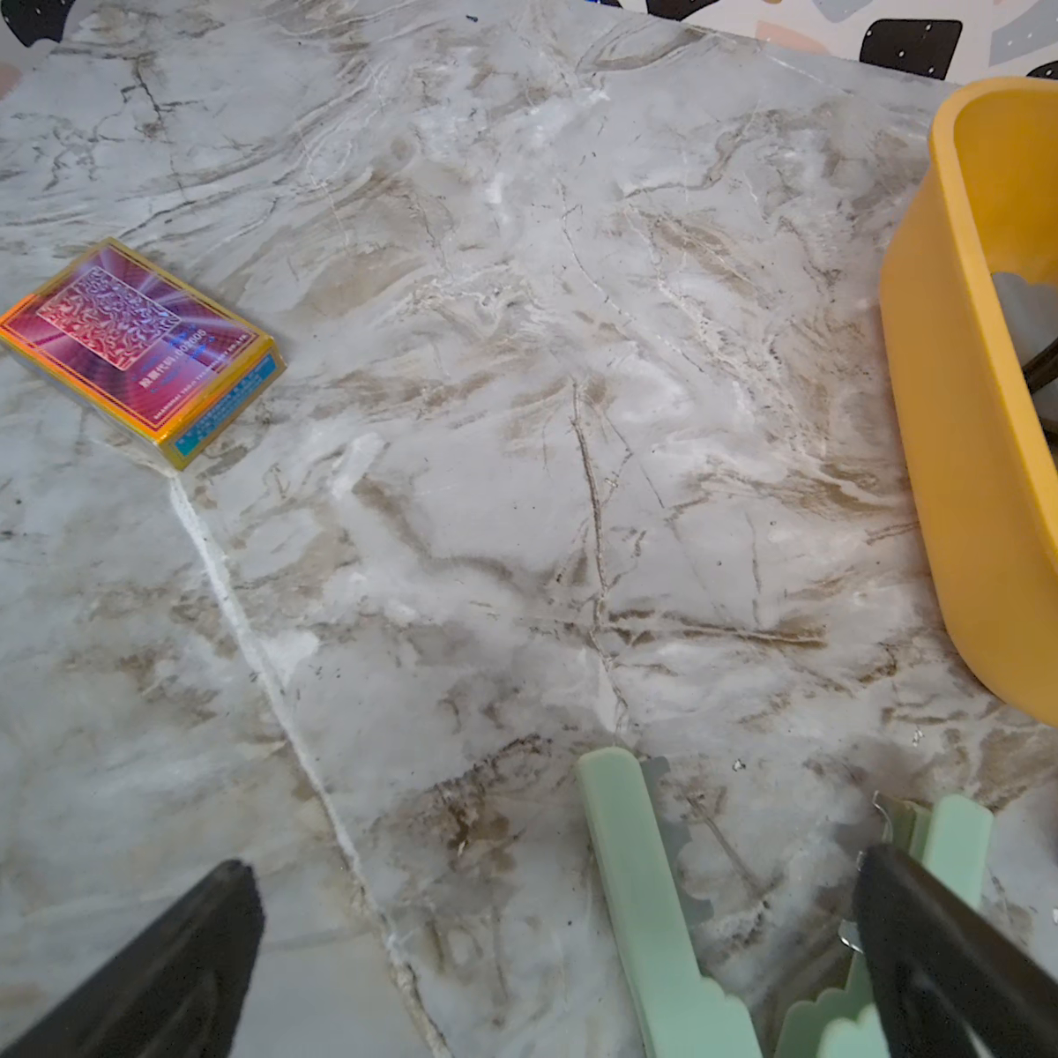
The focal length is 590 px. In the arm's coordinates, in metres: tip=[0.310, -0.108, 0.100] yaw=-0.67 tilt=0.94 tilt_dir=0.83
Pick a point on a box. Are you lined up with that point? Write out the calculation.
Box: at (129, 339)
Spot straight below the gripper: (518, 878)
Error right in the picture ≈ -0.152 m
Error up in the picture ≈ 0.171 m
Picture right, in the arm's axes = (cos(yaw), sin(yaw)) = (cos(-0.67), sin(-0.67)) = (0.784, -0.621)
Picture up, in the arm's axes = (-sin(yaw), cos(yaw)) = (0.621, 0.784)
Move = error right × picture right + error up × picture up = -0.152 × (0.784, -0.621) + 0.171 × (0.621, 0.784) = (-0.013, 0.228) m
Target = tip + move = (0.310, -0.108) + (-0.013, 0.228) = (0.297, 0.120) m
Distance to move = √((-0.013)² + 0.228²) = 0.228 m
Lined up (within 0.02 m)? 0.228 ≥ 0.02, so no
